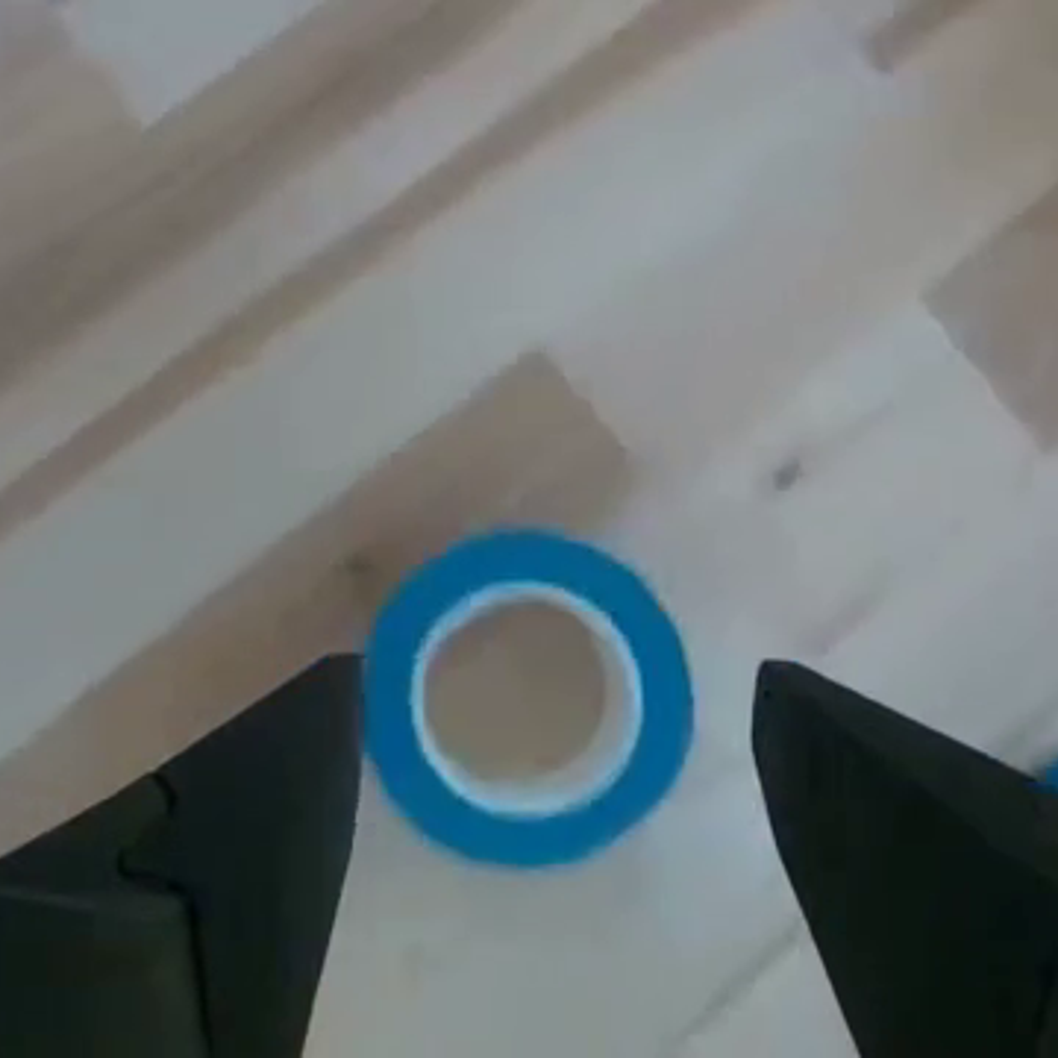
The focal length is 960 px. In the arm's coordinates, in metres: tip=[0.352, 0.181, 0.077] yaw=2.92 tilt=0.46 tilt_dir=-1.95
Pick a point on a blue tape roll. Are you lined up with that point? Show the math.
Blue tape roll: at (518, 562)
Spot straight below the gripper: (487, 661)
Error right in the picture: about 0.004 m
Error up in the picture: about 0.019 m
Picture right, in the arm's axes = (cos(yaw), sin(yaw)) = (cos(2.92), sin(2.92)) = (-0.976, 0.220)
Picture up, in the arm's axes = (-sin(yaw), cos(yaw)) = (-0.220, -0.976)
Move = error right * picture right + error up * picture up = 0.004 * (-0.976, 0.220) + 0.019 * (-0.220, -0.976) = (-0.008, -0.018) m
Target = tip + move = (0.352, 0.181) + (-0.008, -0.018) = (0.344, 0.163) m
Distance to move = sqrt((-0.008)^2 + (-0.018)^2) = 0.01970 m
Lined up (within 0.02 m)? 0.01970 < 0.02, so yes
